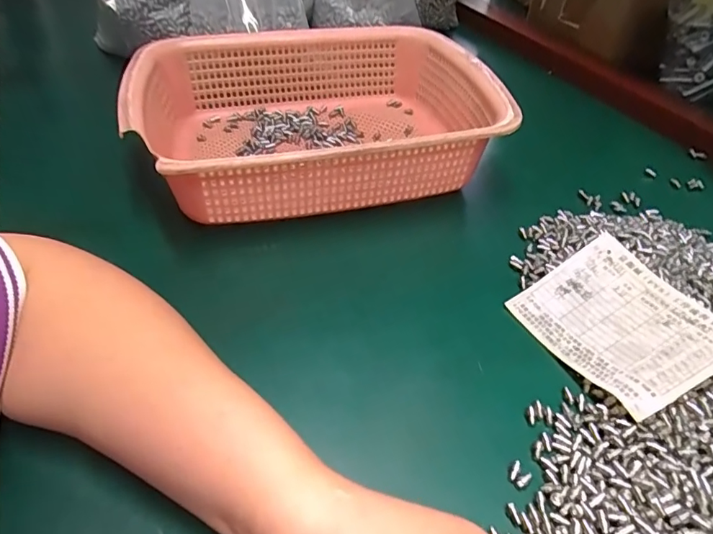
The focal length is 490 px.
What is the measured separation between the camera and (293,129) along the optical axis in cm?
49.3

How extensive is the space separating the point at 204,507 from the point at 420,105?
426 millimetres

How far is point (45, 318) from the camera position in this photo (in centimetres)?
23.8

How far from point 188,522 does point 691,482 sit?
0.813 ft

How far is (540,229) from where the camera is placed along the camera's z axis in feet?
1.283

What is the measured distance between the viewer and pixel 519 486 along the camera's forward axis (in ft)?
0.824

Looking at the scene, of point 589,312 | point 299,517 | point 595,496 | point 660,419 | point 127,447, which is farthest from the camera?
point 589,312

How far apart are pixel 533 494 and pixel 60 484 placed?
23.6 cm

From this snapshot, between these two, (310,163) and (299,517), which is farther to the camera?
(310,163)

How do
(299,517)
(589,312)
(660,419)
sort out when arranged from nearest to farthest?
1. (299,517)
2. (660,419)
3. (589,312)

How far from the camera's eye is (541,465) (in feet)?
0.847

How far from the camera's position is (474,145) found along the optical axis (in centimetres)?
37.4

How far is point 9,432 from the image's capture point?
255 mm

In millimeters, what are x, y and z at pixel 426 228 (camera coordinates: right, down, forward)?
(57, -31, 397)

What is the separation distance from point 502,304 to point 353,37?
0.309m

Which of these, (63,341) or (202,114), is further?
(202,114)

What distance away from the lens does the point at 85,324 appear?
235 mm

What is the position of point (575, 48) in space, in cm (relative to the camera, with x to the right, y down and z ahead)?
(27.6, -27.6, 62.3)

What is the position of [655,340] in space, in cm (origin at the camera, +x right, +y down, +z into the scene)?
(17.8, 4.3, 29.3)

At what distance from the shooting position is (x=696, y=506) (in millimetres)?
238

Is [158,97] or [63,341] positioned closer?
[63,341]
